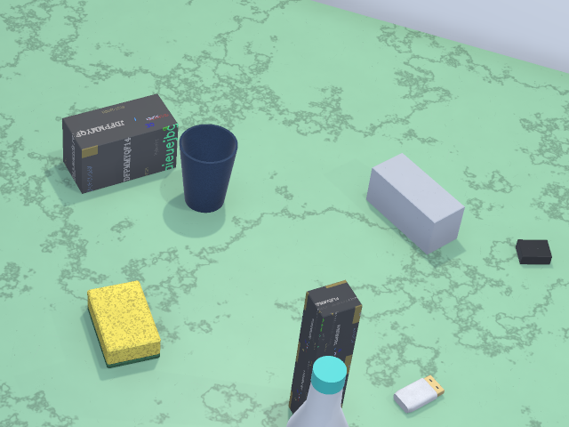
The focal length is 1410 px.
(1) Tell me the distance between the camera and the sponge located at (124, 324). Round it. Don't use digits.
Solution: one hundred fifty-one centimetres
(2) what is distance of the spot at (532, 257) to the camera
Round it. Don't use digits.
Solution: one hundred sixty-six centimetres
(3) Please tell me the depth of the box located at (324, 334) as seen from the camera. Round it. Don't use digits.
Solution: one hundred thirty-six centimetres
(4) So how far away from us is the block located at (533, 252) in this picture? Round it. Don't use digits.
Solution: one hundred sixty-seven centimetres
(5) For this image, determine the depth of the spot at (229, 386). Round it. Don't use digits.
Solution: one hundred fifty centimetres
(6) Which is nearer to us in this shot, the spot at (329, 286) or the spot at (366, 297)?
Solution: the spot at (329, 286)
